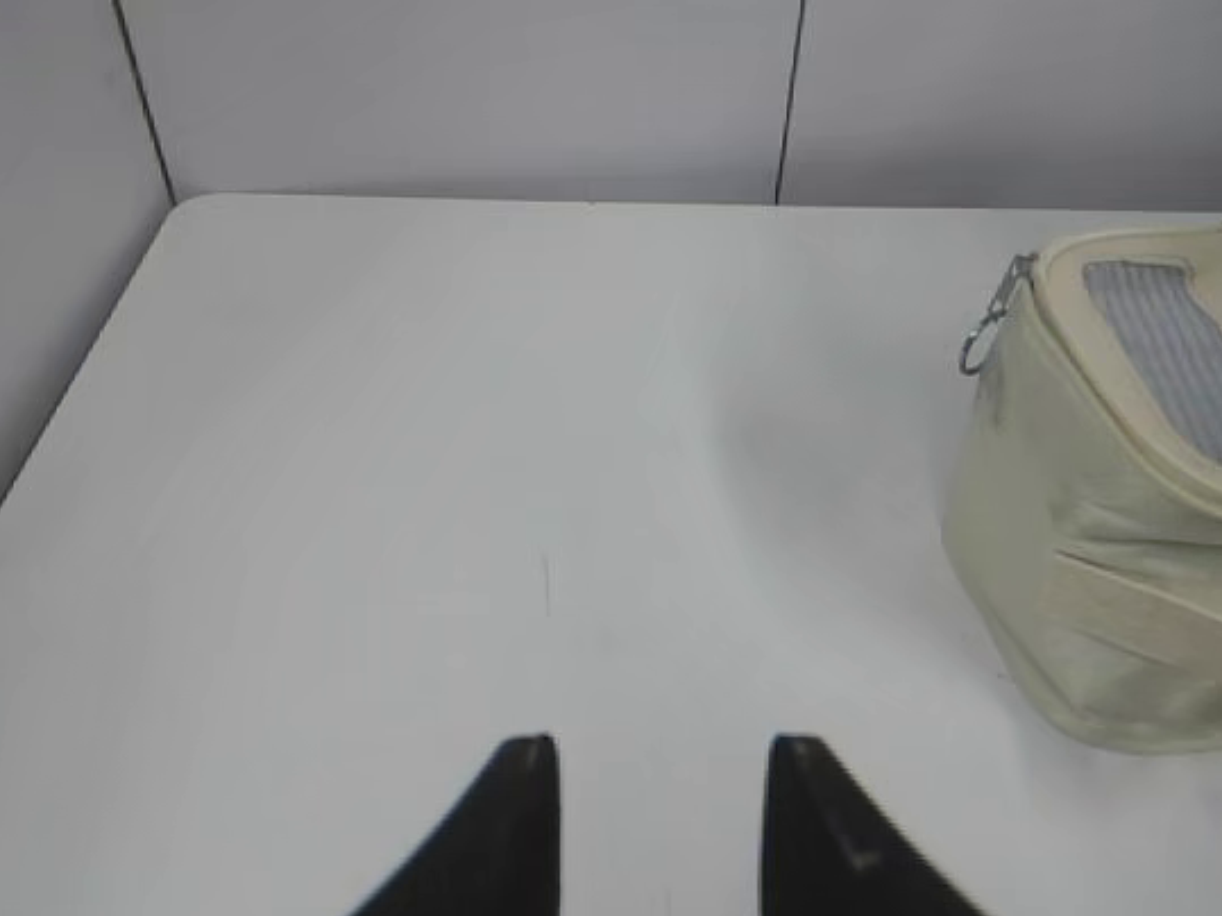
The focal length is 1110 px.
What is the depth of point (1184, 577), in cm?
31.1
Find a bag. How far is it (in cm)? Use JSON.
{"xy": [1157, 522], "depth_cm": 29.5}
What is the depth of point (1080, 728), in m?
0.376
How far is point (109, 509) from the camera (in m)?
0.439
